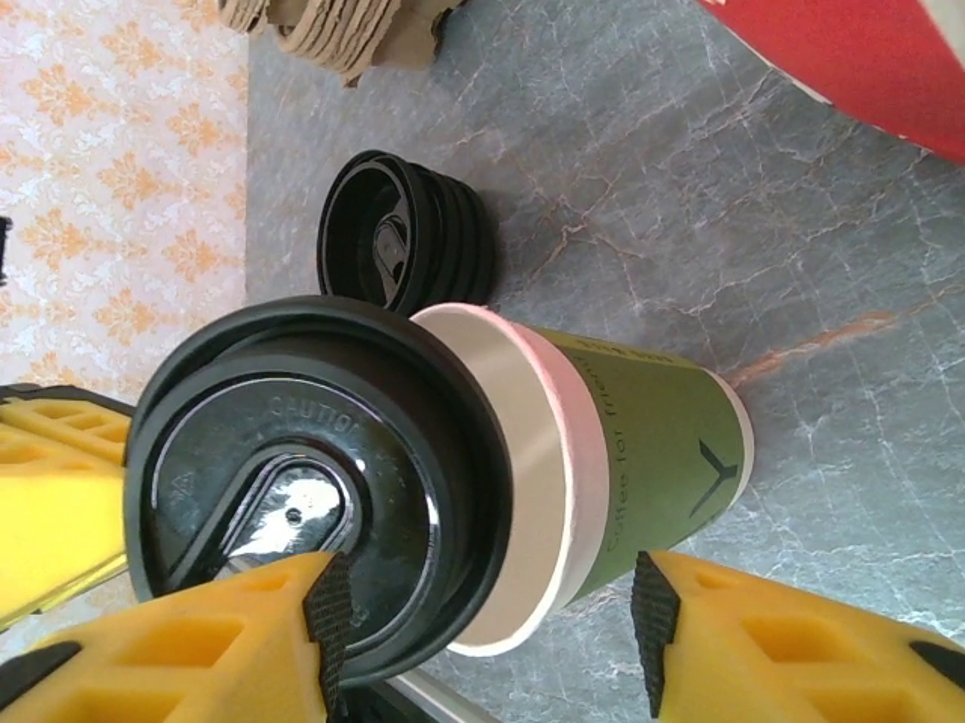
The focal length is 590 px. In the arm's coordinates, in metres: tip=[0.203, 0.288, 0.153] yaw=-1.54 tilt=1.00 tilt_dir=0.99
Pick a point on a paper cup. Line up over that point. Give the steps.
Paper cup: pixel (631, 440)
Spot straight below the gripper: (844, 485)
Offset right in the image ~ -0.014 m
Offset up in the image ~ 0.017 m
Image right, in the arm's axes = (cos(yaw), sin(yaw)) = (cos(-1.54), sin(-1.54)) = (0.031, -1.000)
Image up, in the arm's axes = (-sin(yaw), cos(yaw)) = (1.000, 0.031)
Move = offset right * image right + offset up * image up = -0.014 * (0.031, -1.000) + 0.017 * (1.000, 0.031) = (0.017, 0.015) m
Target = tip + move = (0.203, 0.288) + (0.017, 0.015) = (0.220, 0.303) m
Length of the move = sqrt(0.017**2 + 0.015**2) = 0.023 m
Lined up before the move (within 0.02 m)? 0.023 >= 0.02, so no
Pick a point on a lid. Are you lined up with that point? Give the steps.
Lid: pixel (309, 425)
Spot straight below the gripper: (844, 485)
Offset right in the image ~ -0.034 m
Offset up in the image ~ 0.023 m
Image right, in the arm's axes = (cos(yaw), sin(yaw)) = (cos(-1.54), sin(-1.54)) = (0.031, -1.000)
Image up, in the arm's axes = (-sin(yaw), cos(yaw)) = (1.000, 0.031)
Move = offset right * image right + offset up * image up = -0.034 * (0.031, -1.000) + 0.023 * (1.000, 0.031) = (0.022, 0.035) m
Target = tip + move = (0.203, 0.288) + (0.022, 0.035) = (0.225, 0.323) m
Length of the move = sqrt(0.022**2 + 0.035**2) = 0.041 m
Lined up (within 0.02 m)? 0.041 >= 0.02, so no
